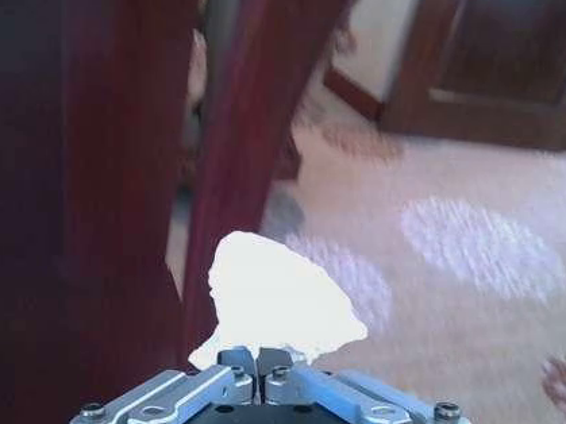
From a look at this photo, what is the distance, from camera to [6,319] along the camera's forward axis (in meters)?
0.70

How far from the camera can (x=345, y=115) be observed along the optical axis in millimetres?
1992

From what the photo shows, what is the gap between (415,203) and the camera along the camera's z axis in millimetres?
1518

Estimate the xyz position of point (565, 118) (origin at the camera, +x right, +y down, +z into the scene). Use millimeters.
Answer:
(1031, -343, 2076)

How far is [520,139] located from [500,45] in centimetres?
37.8

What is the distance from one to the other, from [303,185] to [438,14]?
2.674 feet

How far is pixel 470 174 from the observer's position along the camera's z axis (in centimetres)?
177.5

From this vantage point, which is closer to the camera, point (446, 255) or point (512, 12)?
point (446, 255)

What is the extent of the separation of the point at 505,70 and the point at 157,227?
5.049 ft

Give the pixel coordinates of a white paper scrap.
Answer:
(274, 299)

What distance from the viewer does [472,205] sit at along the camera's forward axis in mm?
1583

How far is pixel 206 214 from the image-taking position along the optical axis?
47.5 cm

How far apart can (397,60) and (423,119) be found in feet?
0.76

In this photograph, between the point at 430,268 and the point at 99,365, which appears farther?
the point at 430,268

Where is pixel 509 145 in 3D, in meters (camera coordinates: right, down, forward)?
(0.836, -0.246, 2.072)

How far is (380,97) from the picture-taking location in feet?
6.35

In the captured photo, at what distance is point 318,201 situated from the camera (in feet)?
4.58
